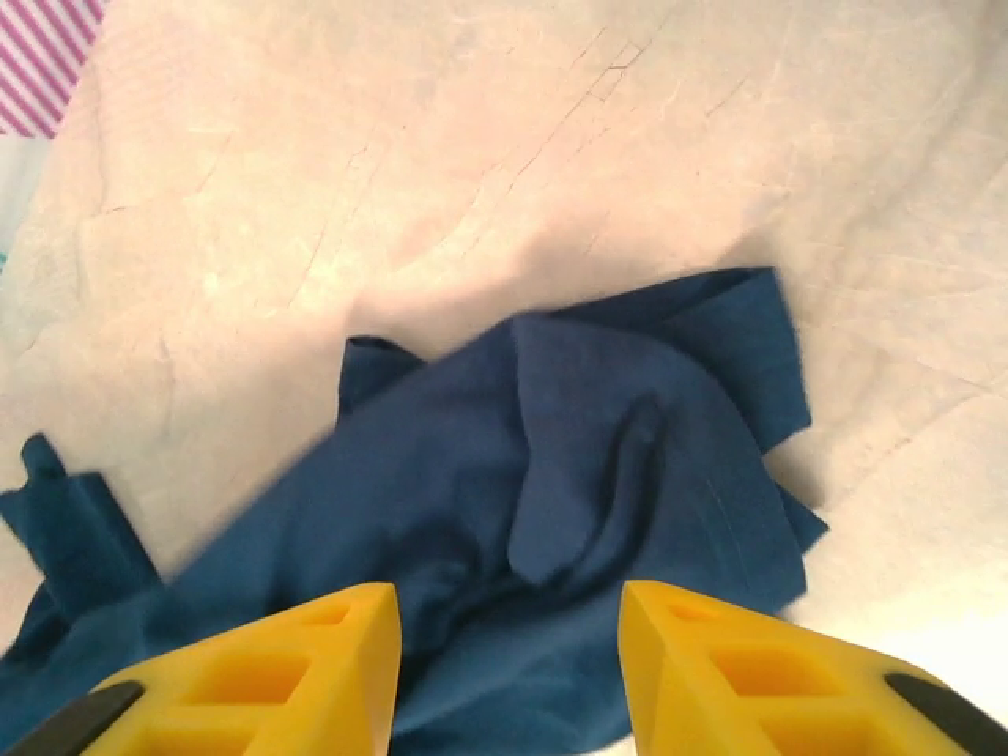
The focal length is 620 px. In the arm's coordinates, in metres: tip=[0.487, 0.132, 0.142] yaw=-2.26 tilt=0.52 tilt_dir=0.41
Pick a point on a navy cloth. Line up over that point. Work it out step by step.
Navy cloth: pixel (575, 455)
Going straight down, the gripper lands at: (663, 426)
Gap right in the picture: about -0.025 m
Gap up in the picture: about -0.012 m
Picture right, in the arm's axes = (cos(yaw), sin(yaw)) = (cos(-2.26), sin(-2.26)) = (-0.636, -0.772)
Picture up, in the arm's axes = (-sin(yaw), cos(yaw)) = (0.772, -0.636)
Move = gap right * picture right + gap up * picture up = -0.025 * (-0.636, -0.772) + (-0.012) * (0.772, -0.636) = (0.007, 0.027) m
Goal = tip + move = (0.487, 0.132) + (0.007, 0.027) = (0.494, 0.159) m
Length of the move = sqrt(0.007^2 + 0.027^2) = 0.028 m
Lined up to begin with (within 0.02 m)? 0.028 >= 0.02, so no
